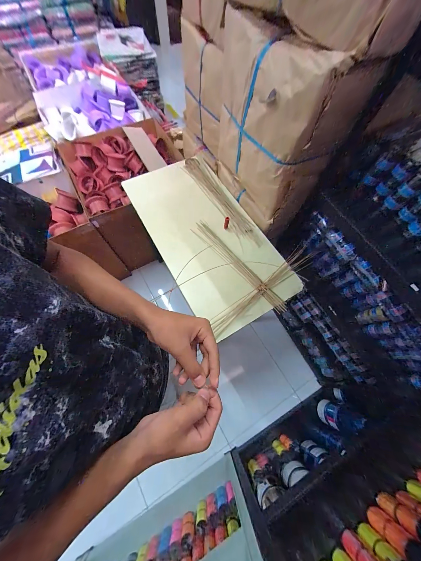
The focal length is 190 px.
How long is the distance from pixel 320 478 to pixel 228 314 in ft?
2.834

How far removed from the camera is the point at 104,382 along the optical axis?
0.866ft

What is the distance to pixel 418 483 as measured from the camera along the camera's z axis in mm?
623

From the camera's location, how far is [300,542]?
632 mm

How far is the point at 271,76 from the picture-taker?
0.431 m

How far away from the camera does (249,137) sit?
0.590 m

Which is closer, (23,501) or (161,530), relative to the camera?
(23,501)

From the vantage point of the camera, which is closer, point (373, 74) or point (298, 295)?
point (373, 74)

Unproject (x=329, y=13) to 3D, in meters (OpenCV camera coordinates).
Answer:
(0.200, -0.448, 0.325)

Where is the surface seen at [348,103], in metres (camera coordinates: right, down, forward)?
(0.310, -0.397, 0.435)

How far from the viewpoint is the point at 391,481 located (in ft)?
2.465

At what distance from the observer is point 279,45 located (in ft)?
1.399

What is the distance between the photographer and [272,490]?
0.857 m

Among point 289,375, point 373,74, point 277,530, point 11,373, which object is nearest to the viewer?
point 11,373

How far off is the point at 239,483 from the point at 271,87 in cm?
153.7

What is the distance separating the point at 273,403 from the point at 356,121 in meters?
1.411

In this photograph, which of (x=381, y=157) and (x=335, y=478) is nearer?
(x=381, y=157)

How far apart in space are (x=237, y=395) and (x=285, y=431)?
352 millimetres

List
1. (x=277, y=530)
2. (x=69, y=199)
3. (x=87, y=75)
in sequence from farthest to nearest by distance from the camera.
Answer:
(x=87, y=75) > (x=69, y=199) > (x=277, y=530)

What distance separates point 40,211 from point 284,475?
4.314ft

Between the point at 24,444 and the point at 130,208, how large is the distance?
3.306 ft

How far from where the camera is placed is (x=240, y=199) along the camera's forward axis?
0.841 metres

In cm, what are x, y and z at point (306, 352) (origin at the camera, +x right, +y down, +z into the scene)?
(62.1, 47.0, 125.6)
